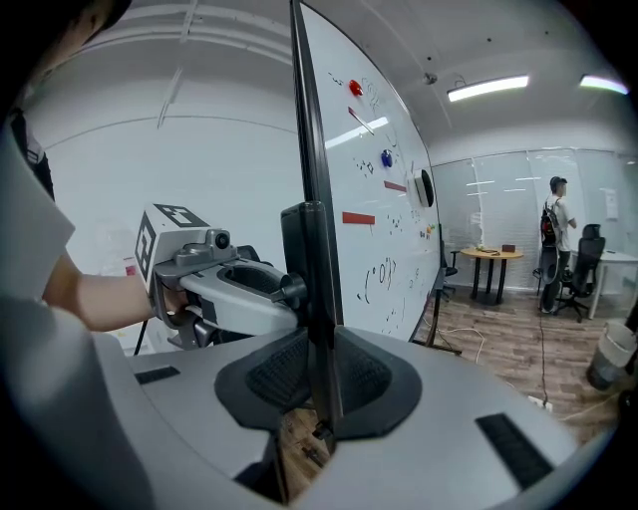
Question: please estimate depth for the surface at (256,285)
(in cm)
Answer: about 14.9 cm

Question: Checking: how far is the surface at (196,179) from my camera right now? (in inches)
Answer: about 32.2 in

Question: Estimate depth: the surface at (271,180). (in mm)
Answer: about 1154 mm

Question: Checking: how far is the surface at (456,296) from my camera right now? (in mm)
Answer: about 2001 mm

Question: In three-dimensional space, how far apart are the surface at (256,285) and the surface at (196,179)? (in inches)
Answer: about 46.7 in

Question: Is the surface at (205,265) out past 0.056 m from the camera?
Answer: yep

